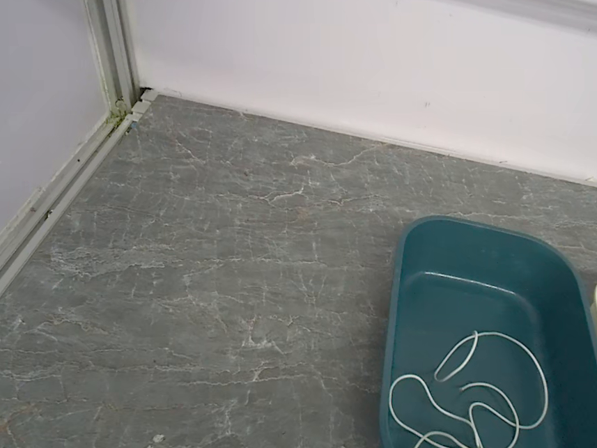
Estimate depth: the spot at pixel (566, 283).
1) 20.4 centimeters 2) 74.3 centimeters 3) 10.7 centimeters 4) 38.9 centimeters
4
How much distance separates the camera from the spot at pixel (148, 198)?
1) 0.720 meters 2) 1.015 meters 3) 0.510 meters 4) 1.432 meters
3
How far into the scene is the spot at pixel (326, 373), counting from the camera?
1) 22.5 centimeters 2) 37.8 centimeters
2
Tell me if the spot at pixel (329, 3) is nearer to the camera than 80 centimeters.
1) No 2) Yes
2
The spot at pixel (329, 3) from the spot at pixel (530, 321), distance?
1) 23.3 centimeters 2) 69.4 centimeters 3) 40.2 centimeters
3
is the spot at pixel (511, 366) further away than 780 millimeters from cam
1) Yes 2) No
2
